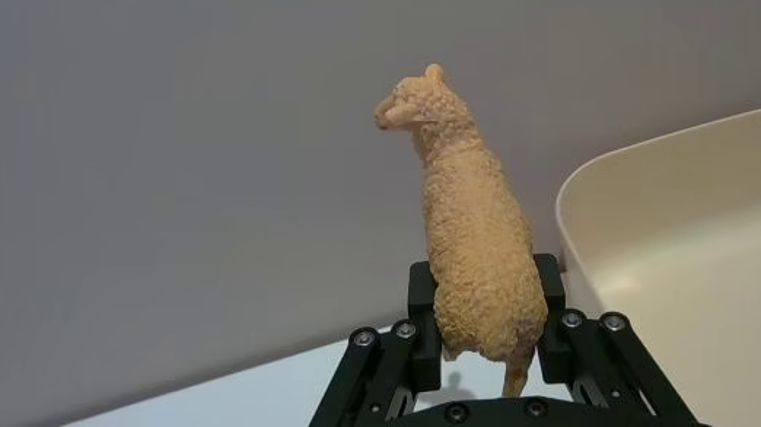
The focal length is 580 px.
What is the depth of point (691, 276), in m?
0.329
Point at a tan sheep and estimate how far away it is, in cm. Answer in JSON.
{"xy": [467, 229], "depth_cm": 15.9}
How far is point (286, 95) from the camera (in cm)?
26.1
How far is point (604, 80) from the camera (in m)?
0.306
